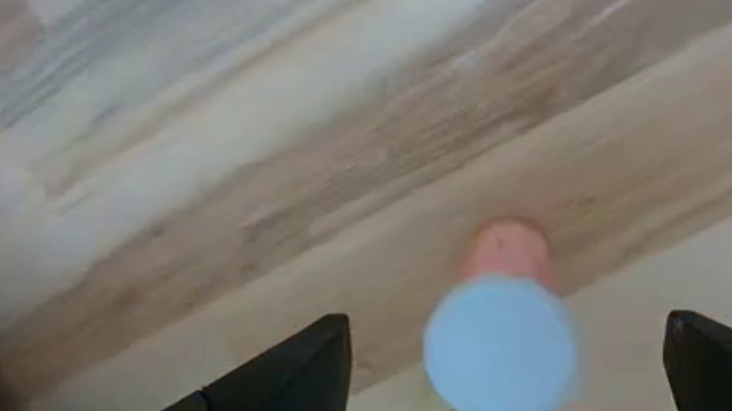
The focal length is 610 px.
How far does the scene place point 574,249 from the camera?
0.509 feet

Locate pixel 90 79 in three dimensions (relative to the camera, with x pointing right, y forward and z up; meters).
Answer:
(-0.076, 0.182, 0.035)

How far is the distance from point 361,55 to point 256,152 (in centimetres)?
4.0

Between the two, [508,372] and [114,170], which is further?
[114,170]

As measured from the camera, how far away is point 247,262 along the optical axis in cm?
18.0

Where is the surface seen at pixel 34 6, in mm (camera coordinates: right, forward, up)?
(-90, 182, 54)

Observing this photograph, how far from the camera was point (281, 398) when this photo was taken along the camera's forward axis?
2.99 inches

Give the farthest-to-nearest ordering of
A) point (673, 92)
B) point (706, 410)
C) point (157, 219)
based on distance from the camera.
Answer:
point (157, 219)
point (673, 92)
point (706, 410)

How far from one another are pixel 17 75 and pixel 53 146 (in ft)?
0.070

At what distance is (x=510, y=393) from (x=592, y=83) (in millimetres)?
84

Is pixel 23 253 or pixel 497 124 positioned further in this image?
pixel 23 253

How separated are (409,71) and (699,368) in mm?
101

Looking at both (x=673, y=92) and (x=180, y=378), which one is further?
(x=180, y=378)

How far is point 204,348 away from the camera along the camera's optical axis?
190mm

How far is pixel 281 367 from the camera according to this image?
0.084m

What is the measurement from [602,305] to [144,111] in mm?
137

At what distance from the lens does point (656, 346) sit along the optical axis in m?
0.154

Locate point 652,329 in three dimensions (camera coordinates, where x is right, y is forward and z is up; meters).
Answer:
(0.078, 0.153, -0.034)

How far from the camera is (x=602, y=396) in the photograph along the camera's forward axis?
0.526 ft

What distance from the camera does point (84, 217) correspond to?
191 mm

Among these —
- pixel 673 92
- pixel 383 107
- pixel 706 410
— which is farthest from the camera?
pixel 383 107

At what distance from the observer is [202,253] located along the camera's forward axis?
184mm
